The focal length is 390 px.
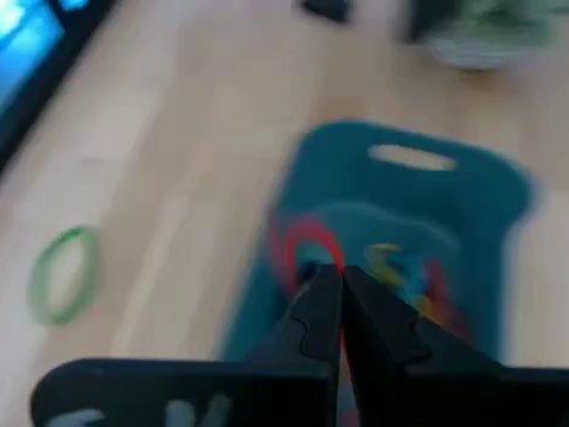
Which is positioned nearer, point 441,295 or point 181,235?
point 441,295

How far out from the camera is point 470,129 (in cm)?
33.3

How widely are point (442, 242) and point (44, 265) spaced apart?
0.291 meters

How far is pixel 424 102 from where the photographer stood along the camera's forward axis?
1.148 ft

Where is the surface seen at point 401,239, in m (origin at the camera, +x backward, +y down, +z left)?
(-0.278, 0.019, -0.085)

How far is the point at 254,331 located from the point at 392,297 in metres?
0.167

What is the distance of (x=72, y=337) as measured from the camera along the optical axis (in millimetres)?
258

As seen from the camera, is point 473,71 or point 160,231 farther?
point 473,71

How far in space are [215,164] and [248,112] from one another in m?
0.063

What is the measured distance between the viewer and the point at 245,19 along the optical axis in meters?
0.413

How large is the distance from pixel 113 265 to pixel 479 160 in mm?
257

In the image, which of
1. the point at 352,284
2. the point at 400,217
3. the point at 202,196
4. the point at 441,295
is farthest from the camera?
the point at 202,196

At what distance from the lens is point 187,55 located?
1.273 ft

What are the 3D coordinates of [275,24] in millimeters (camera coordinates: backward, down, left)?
(-407, -200, 9)

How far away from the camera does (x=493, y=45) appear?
30.6 centimetres

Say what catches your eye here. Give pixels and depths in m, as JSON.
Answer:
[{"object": "bin", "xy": [434, 225], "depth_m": 0.275}]

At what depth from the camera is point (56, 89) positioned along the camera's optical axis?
36.4cm

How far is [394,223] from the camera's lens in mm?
283
